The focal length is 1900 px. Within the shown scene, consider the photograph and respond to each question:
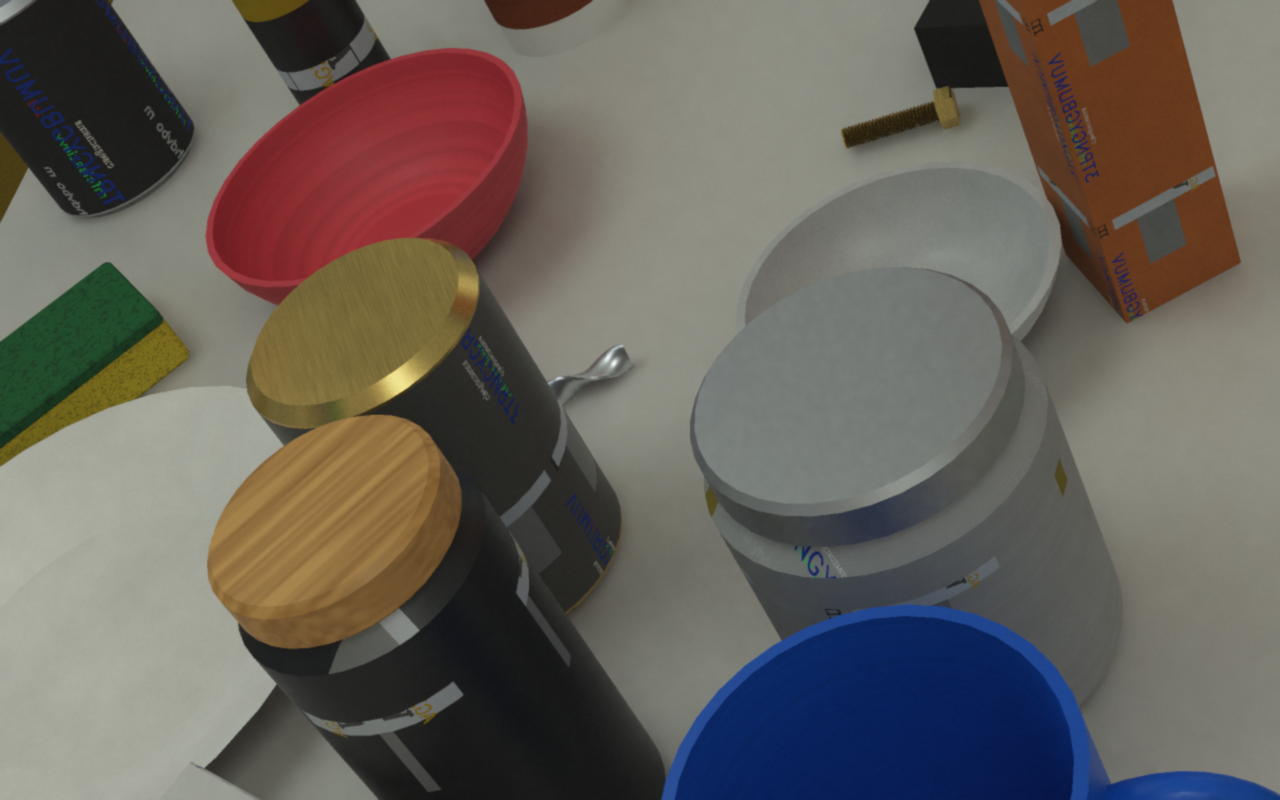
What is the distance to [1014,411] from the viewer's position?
1.413 feet

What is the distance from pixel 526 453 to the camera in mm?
543

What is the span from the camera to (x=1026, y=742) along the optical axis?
1.361ft

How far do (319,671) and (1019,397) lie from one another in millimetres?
171

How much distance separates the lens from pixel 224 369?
74.9cm

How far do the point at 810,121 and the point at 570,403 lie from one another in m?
0.148

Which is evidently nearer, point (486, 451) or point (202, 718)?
point (486, 451)

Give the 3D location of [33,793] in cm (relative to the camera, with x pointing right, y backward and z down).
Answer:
(-19.6, -61.4, 12.7)

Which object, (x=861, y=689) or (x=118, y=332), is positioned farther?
(x=118, y=332)

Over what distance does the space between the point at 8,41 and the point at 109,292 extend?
0.128m

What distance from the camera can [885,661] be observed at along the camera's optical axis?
410mm

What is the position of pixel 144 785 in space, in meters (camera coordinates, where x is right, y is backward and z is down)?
(-0.152, -0.582, 0.118)

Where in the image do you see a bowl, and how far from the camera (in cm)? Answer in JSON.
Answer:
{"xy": [374, 169], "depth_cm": 78.2}

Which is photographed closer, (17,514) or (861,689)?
(861,689)

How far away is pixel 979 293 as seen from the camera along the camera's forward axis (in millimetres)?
449

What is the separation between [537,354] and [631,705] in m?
0.171

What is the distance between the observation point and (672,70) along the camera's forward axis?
0.770 meters

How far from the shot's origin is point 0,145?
123.88 inches
